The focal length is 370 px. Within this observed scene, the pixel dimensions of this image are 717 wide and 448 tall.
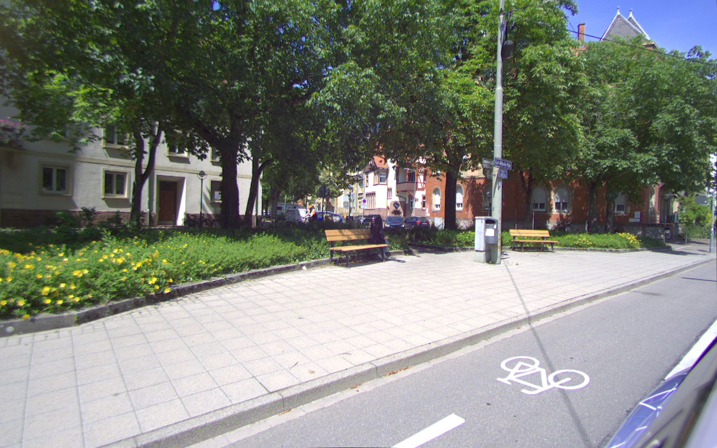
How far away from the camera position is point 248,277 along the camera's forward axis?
22.2 feet

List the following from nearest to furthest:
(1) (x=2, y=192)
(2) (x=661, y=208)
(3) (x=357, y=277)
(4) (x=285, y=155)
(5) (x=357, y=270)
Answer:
(3) (x=357, y=277), (5) (x=357, y=270), (4) (x=285, y=155), (1) (x=2, y=192), (2) (x=661, y=208)

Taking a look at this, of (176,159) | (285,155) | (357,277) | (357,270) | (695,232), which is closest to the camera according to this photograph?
(357,277)

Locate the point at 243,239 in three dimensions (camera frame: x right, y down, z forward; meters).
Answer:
(-2.73, 0.46, 9.14)

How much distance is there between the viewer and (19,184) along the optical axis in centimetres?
1947

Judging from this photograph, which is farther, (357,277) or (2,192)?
(2,192)

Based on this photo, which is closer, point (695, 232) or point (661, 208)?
point (695, 232)

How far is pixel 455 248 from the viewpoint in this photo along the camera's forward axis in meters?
13.6

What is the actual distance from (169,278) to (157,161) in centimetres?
2286

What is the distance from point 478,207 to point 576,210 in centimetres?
899

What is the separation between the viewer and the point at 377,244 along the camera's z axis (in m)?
9.48

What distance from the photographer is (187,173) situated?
26.4m

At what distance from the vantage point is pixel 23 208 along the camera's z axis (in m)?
19.6

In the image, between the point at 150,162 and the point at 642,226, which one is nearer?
the point at 150,162

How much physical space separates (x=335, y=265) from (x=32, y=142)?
20.7 meters

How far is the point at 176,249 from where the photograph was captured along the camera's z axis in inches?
247

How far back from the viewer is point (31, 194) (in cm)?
1989

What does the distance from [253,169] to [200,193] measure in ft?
16.0

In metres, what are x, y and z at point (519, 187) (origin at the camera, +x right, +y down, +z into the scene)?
(16.03, -3.03, 35.86)

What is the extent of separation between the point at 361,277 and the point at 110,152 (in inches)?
875

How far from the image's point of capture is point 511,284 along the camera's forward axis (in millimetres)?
7697

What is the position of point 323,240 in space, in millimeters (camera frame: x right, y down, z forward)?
(-778, 517, 9666)

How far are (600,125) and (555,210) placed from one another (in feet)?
59.5
